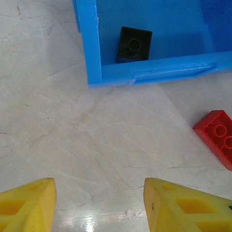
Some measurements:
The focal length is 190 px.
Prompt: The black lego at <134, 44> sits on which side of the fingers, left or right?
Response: right

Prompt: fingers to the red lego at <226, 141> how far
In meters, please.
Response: about 0.175m

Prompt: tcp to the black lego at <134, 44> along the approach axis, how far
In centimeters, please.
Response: about 13.7cm

